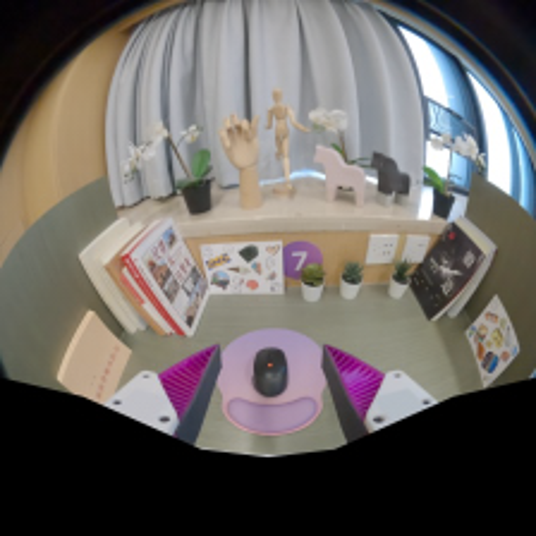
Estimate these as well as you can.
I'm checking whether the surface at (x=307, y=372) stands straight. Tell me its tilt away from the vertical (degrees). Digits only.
89
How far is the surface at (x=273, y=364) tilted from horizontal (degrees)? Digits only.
12
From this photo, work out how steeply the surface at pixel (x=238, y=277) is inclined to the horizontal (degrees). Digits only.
79
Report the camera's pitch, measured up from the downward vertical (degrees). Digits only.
53
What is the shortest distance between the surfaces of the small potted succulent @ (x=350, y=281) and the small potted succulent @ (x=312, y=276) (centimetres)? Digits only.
4.6
